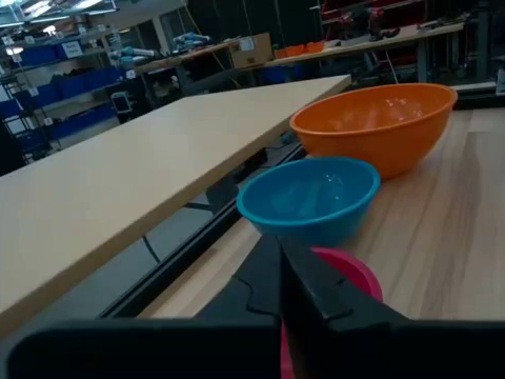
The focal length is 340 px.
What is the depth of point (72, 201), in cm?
60.9
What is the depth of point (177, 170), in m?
0.618
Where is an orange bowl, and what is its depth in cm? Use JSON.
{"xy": [377, 115], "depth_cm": 55.2}
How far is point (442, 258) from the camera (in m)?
0.312
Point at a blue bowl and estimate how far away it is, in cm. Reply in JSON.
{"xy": [304, 201], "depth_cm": 41.6}
